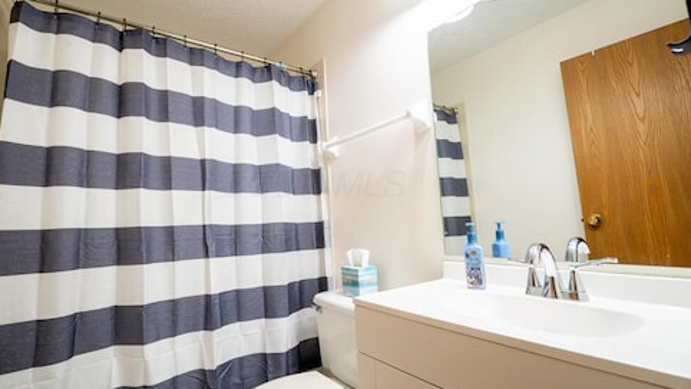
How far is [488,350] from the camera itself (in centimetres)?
63

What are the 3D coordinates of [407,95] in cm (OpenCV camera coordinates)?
(25, -42, 132)

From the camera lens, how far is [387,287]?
1403 mm

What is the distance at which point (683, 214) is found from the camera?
80 cm

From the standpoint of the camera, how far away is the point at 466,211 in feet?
3.85

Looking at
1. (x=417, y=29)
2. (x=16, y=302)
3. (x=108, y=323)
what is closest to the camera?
(x=16, y=302)

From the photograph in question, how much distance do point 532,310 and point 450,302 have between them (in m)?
0.21

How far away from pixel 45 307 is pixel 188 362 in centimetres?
54

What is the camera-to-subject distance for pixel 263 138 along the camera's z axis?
1.56 metres

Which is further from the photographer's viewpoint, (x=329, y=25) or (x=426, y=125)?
(x=329, y=25)

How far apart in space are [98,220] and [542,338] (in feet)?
4.47

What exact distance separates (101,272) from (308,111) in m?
1.24

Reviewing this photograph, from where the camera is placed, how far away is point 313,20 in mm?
1781

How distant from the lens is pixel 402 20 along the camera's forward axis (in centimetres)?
134

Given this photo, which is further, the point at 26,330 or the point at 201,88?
the point at 201,88

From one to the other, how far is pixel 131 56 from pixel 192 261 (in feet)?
2.96

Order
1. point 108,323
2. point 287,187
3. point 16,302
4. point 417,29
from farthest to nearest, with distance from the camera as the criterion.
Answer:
point 287,187 → point 417,29 → point 108,323 → point 16,302

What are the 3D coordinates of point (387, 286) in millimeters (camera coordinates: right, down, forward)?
(171, 399, 1402)

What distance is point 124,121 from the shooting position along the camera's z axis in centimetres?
114

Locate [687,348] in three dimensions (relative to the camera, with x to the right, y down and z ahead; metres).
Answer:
(0.54, 0.24, 0.57)

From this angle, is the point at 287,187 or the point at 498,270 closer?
the point at 498,270

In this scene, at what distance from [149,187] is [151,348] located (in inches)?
24.3

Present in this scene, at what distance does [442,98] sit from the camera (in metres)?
1.23
